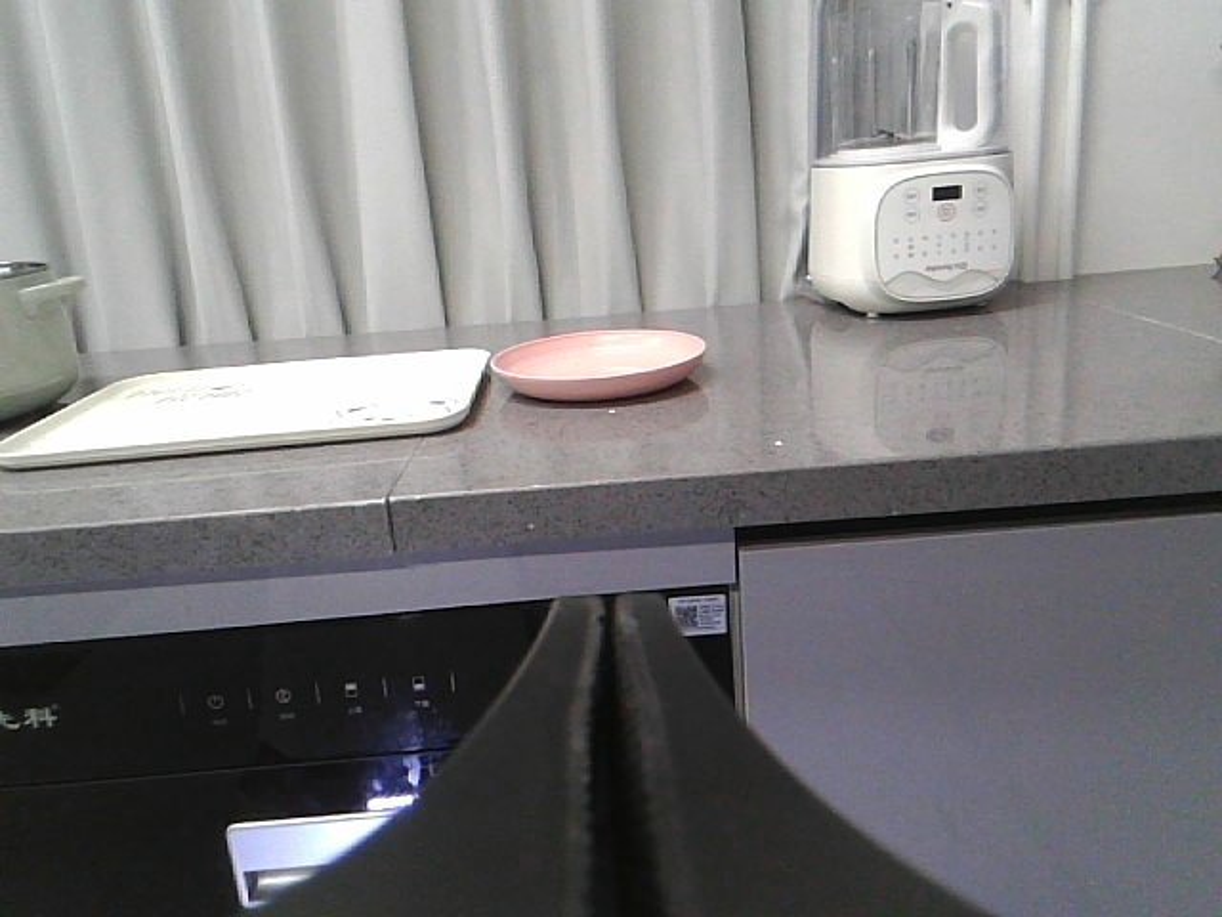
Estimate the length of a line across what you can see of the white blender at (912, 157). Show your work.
Real span ≈ 21.6 cm
Edges: (816, 157), (1011, 157)
Span in pixels = 1011 - 816 = 195 px
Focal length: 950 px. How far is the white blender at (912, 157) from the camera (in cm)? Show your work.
Depth = focal length · real span / span in pixels = 950 · 21.6 / 195 = 105.2 cm
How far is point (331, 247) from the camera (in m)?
1.226
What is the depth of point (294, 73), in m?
1.155
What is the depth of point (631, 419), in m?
0.758
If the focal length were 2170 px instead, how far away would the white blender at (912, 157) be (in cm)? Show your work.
Depth = focal length · real span / span in pixels = 2170 · 21.6 / 195 = 240.4 cm
